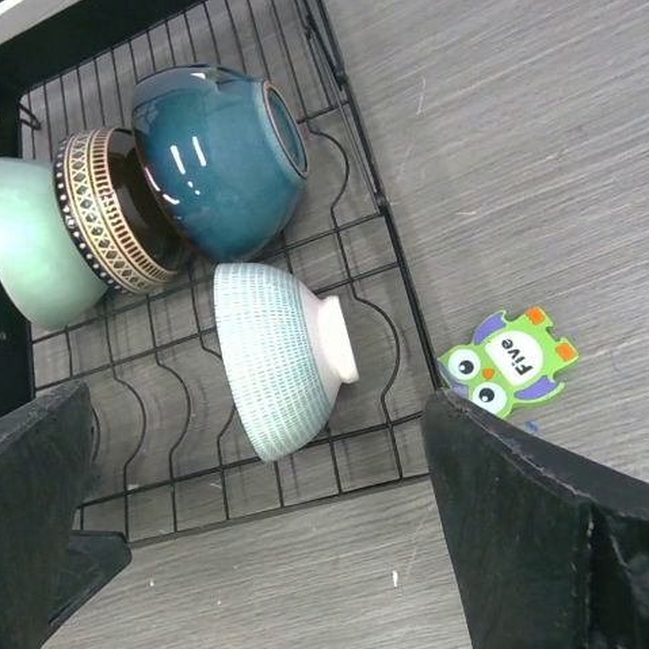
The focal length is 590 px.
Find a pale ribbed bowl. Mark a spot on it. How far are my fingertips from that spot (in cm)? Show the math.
Where the fingertips would meet: at (255, 402), depth ≈ 14.9 cm
Pale ribbed bowl: at (283, 358), depth ≈ 27.6 cm
Ahead = object depth - fingertip depth = 27.6 - 14.9 = 12.7 cm
Right of the fingertips ≈ 1.1 cm
Down from the fingertips ≈ -0.5 cm
Total distance = √(ahead² + right² + down²) = √(12.7² + 1.1² + (-0.5)²) = 12.8 cm
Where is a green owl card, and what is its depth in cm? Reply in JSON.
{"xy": [510, 361], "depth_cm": 32.1}
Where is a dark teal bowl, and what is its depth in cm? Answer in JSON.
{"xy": [222, 141], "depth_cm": 30.9}
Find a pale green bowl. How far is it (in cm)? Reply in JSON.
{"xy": [33, 243], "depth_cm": 35.1}
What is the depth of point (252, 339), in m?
0.276
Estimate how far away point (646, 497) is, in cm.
7.9
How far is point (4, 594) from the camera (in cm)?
10.0
